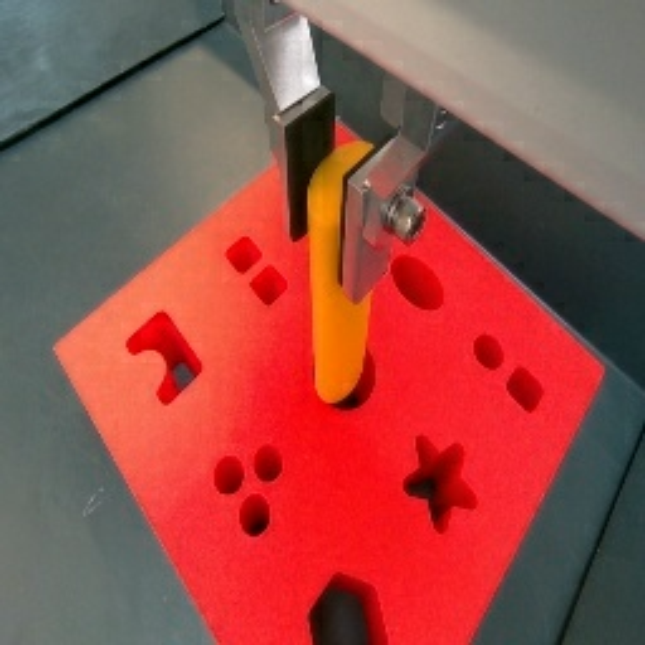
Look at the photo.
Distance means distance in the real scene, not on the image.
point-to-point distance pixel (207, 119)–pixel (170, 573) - 29.6 cm.
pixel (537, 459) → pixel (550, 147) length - 18.4 cm.
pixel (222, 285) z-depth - 24.1 cm.
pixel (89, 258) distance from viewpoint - 30.4 cm.
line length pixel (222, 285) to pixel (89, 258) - 13.6 cm.
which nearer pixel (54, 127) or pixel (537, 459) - Pixel (537, 459).
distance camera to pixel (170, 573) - 22.2 cm.
